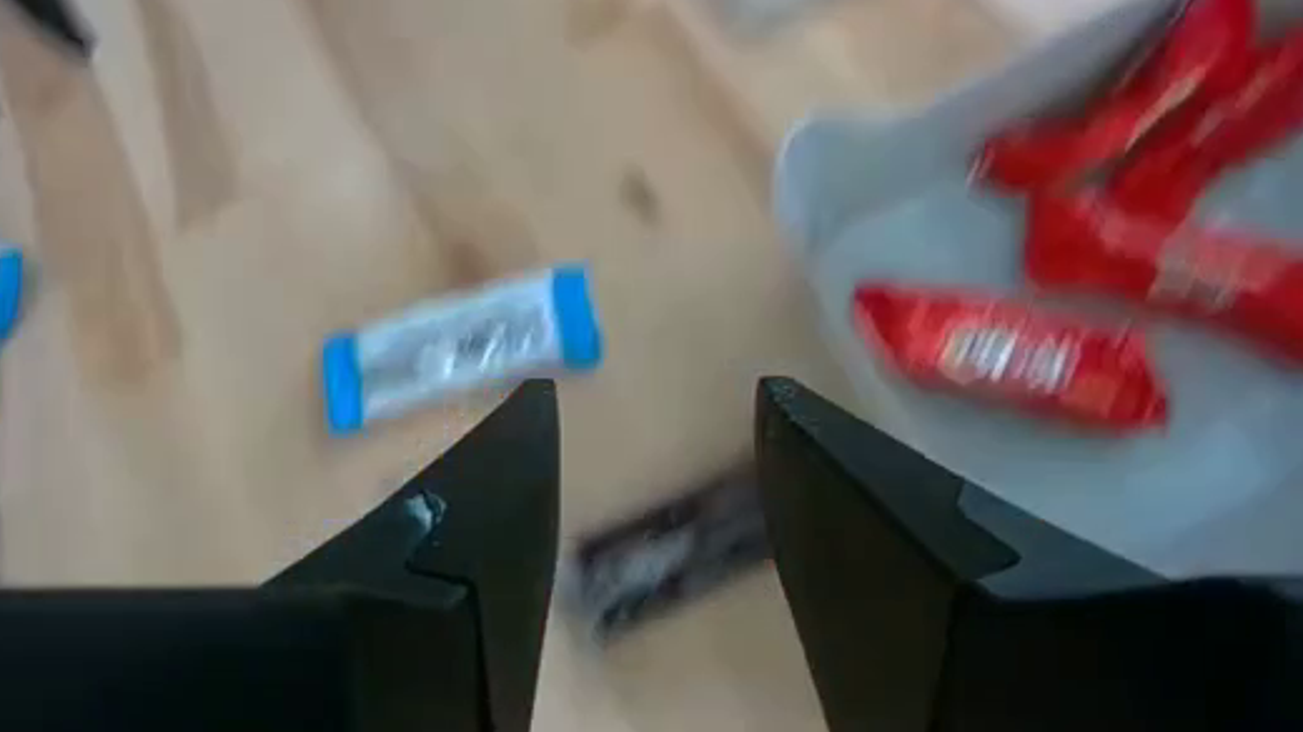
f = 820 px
End to end, the red candy @ column 981, row 347 spans about 8.4 cm.
